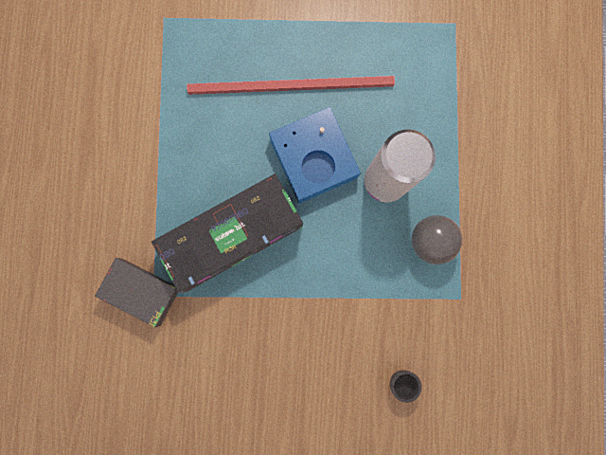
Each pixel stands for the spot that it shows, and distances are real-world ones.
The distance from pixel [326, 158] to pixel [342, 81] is 99 mm.
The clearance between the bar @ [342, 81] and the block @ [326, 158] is 32 mm.
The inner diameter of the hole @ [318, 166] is 39 mm.
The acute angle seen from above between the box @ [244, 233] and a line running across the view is 29°.
